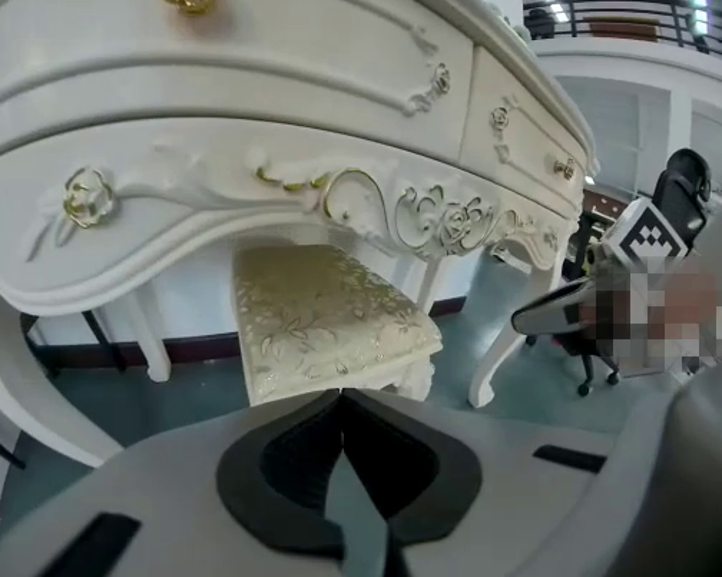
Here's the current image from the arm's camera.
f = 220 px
Prompt: At which pixel can you see an ornate white table, and how far away, in inches?
Response: (218, 110), 2.8 in

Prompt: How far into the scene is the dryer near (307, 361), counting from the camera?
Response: I can't see the dryer here.

